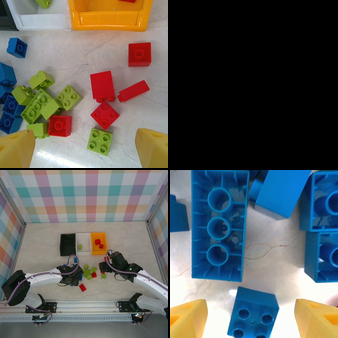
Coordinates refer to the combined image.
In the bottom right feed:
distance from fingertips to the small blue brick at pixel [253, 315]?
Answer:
~0.8 centimeters
